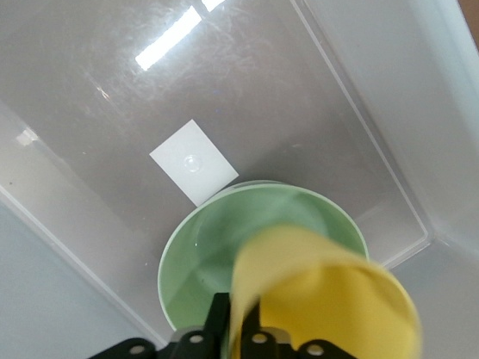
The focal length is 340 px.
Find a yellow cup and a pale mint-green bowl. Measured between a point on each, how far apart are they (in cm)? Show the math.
Yellow cup: pixel (319, 291), depth ≈ 19.3 cm
Pale mint-green bowl: pixel (196, 264), depth ≈ 21.1 cm
Offset in the image plane ≈ 7.5 cm
Depth offset = 21.1 - 19.3 = 1.8 cm
Distance = sqrt(offset in the image plane^2 + depth offset^2) = sqrt(7.5^2 + 1.8^2) = 7.7 cm
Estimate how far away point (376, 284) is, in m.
0.15
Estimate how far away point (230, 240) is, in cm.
21.0
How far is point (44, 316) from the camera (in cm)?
19.0
